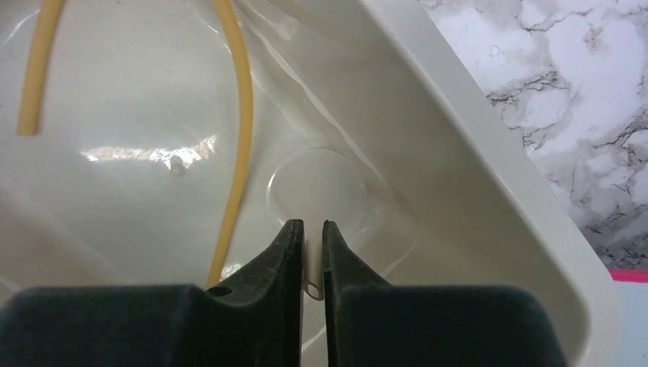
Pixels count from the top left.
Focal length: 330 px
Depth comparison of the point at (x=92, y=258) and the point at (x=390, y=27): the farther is the point at (x=92, y=258).
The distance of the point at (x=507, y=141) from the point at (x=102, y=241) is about 0.23 metres.
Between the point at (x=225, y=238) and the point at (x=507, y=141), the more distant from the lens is the point at (x=225, y=238).
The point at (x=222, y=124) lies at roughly 0.21 metres from the camera.
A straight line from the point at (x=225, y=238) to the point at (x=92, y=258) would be 0.08 metres long.
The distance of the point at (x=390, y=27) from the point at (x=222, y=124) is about 0.15 metres.
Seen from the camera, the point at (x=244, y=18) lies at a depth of 0.19 metres.
